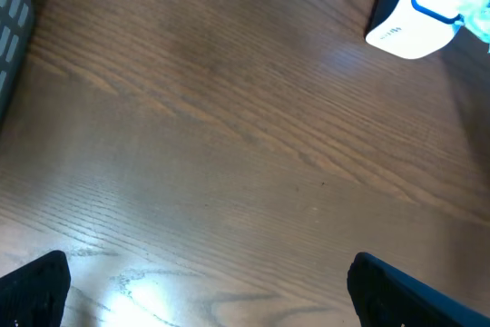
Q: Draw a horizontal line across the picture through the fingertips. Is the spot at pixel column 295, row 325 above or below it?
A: below
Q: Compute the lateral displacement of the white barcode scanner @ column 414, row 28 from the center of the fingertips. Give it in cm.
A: right: 25.2
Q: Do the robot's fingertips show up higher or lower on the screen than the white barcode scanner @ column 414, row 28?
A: lower
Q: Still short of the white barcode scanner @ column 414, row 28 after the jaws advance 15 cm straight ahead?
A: yes
